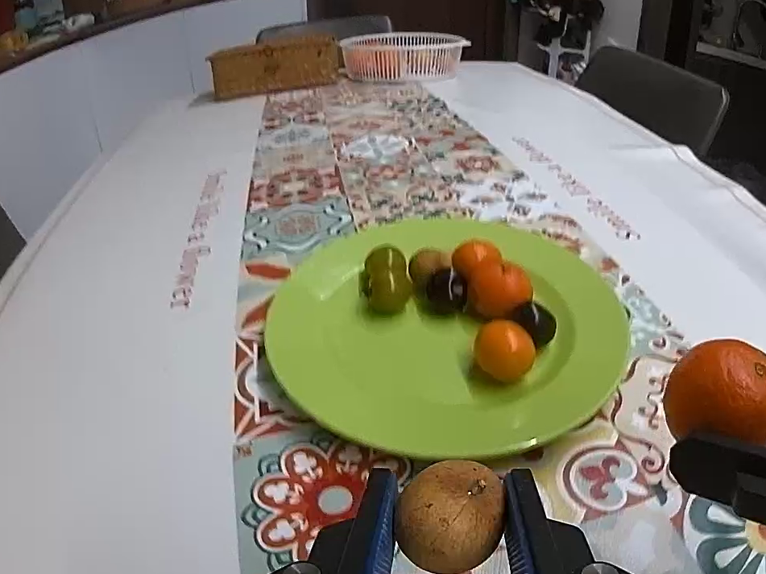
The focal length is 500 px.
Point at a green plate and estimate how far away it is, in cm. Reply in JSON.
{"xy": [390, 381], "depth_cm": 27.1}
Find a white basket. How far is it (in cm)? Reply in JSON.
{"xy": [385, 55], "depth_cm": 82.4}
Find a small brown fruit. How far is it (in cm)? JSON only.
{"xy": [448, 523], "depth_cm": 10.0}
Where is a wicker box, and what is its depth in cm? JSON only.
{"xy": [274, 66], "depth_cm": 79.0}
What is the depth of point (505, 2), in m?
1.896
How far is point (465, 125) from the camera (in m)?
0.630
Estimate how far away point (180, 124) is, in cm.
70.7
